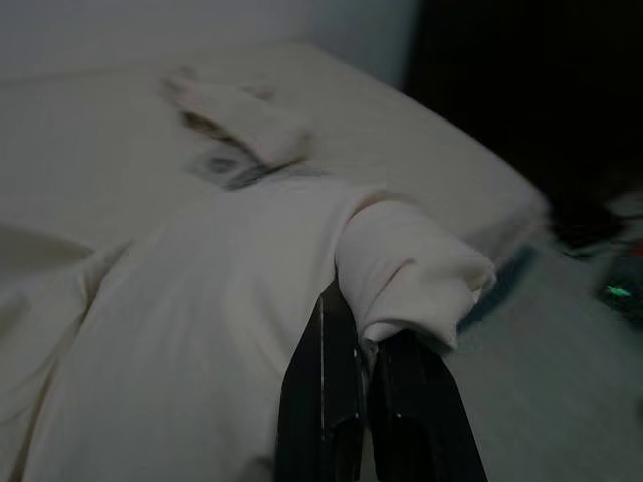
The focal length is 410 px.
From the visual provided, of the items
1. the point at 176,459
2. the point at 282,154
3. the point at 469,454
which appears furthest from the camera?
the point at 282,154

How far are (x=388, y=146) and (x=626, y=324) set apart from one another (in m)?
0.789

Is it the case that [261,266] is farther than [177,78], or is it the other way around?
[177,78]

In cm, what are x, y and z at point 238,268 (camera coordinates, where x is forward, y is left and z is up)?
(12.5, 2.5, -0.9)

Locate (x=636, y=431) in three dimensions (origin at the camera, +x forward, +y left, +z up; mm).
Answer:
(859, -673, -410)

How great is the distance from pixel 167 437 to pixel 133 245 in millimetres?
122

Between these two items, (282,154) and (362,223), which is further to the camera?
(282,154)

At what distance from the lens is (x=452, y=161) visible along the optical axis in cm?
84.0

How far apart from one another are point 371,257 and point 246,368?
39 millimetres

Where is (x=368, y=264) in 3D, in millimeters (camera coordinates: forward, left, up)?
(88, -10, -6)

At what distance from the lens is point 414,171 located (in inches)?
31.70

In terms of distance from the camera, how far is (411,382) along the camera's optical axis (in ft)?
0.226

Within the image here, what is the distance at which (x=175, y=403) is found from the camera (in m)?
0.102

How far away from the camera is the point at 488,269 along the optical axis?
0.087 metres

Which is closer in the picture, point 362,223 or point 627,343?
point 362,223

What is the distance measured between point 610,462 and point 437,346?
3.366ft

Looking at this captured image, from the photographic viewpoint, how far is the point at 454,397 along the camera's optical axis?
6.9 centimetres

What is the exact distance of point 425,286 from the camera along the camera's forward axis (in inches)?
3.00

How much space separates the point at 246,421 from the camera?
85 millimetres

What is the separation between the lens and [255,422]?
0.084 m

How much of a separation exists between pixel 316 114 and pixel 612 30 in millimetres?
715

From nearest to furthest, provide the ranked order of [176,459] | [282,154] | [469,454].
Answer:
1. [469,454]
2. [176,459]
3. [282,154]
